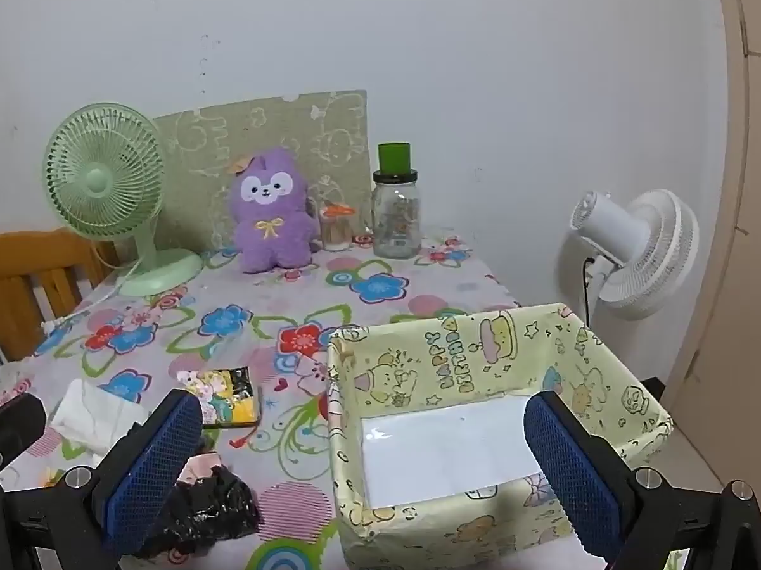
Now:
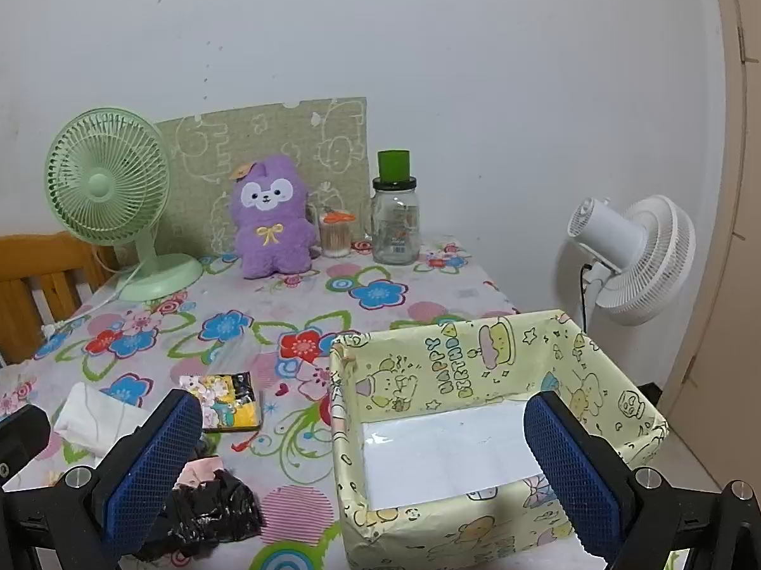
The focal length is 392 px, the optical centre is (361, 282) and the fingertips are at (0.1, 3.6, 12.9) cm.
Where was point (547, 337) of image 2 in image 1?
[549, 331]
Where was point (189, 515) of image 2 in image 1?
[185, 512]
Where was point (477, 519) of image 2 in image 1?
[476, 518]
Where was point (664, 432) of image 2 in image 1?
[668, 428]
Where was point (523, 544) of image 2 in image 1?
[524, 542]
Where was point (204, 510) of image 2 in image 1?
[201, 507]
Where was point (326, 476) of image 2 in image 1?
[324, 472]
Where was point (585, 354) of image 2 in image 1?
[588, 348]
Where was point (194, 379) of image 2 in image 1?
[192, 374]
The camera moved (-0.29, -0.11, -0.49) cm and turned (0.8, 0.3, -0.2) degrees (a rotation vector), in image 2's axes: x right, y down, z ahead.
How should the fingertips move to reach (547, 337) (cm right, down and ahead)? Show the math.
Match in image 1: (549, 331)
Lens distortion: too large to triangulate
Estimated depth: about 30.4 cm
Right of the camera: about 15.8 cm
Down from the camera: about 4.7 cm
Offset = (right, down, depth) - fingertips = (15.8, 4.7, 30.4) - (0.1, 3.6, 12.9) = (15.7, 1.1, 17.5) cm
Is that point where the fingertips would close? no
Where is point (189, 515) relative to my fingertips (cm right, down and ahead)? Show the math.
Match in image 1: (185, 512)
Lens distortion: too large to triangulate
Estimated depth: about 20.9 cm
Right of the camera: about -11.5 cm
Down from the camera: about 15.6 cm
Offset = (right, down, depth) - fingertips = (-11.5, 15.6, 20.9) - (0.1, 3.6, 12.9) = (-11.6, 12.0, 8.0) cm
Is that point where the fingertips would close? no
